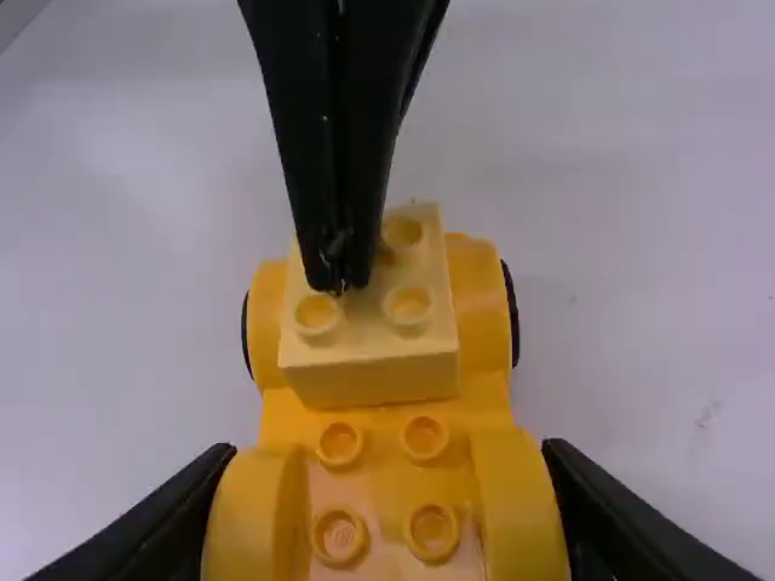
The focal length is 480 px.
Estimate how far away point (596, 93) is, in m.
0.18
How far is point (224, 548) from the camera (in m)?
0.07
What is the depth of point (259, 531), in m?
0.07
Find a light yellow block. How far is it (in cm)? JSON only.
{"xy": [348, 347], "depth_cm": 8.3}
